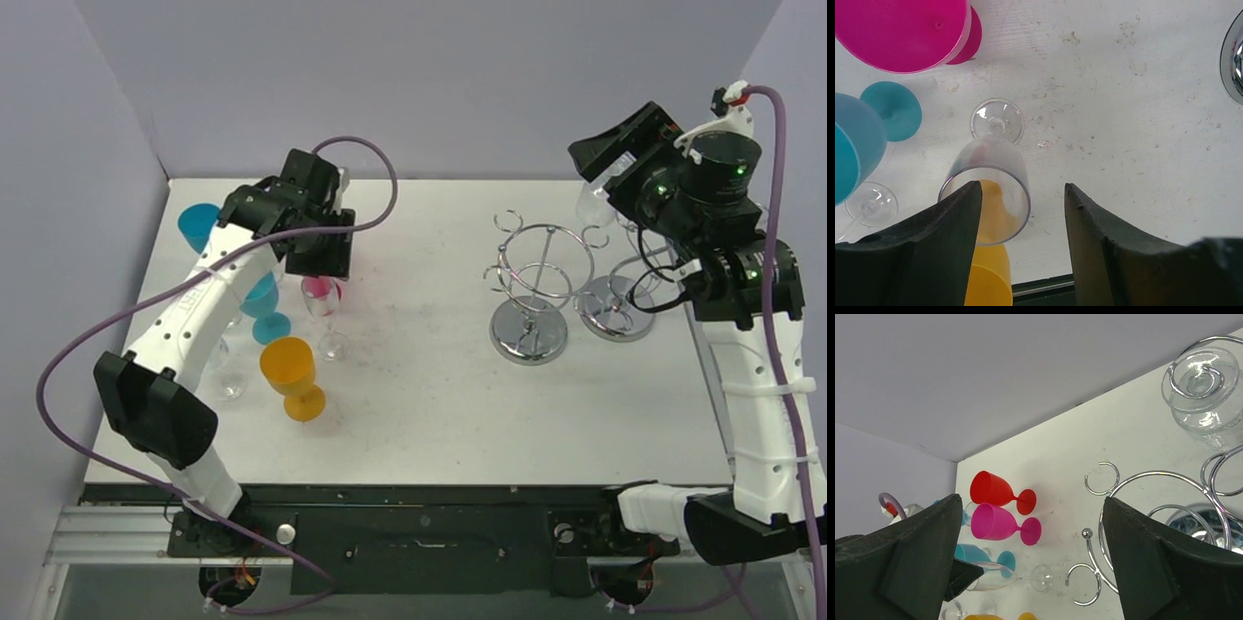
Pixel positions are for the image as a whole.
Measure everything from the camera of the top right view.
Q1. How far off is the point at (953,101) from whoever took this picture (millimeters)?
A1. 340mm

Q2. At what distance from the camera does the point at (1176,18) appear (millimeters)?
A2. 338mm

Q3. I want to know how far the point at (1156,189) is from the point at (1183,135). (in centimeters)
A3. 9cm

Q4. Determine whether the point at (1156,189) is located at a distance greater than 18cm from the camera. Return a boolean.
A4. true

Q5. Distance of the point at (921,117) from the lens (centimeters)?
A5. 34cm

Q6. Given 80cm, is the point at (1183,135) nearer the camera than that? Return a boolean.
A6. true

